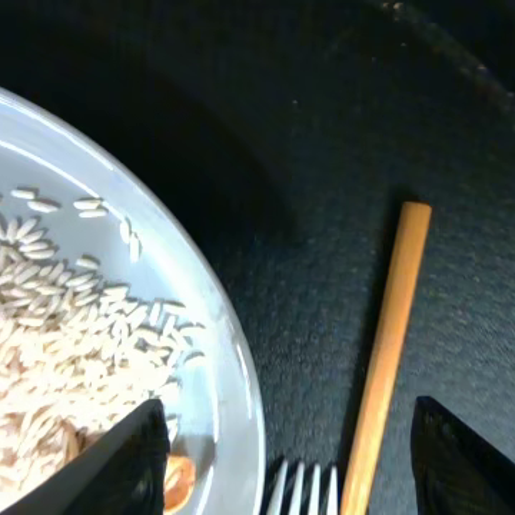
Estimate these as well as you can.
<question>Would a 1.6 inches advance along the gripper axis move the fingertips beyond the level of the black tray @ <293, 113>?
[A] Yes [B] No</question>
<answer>B</answer>
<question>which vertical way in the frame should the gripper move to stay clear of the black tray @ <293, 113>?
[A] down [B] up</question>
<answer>A</answer>
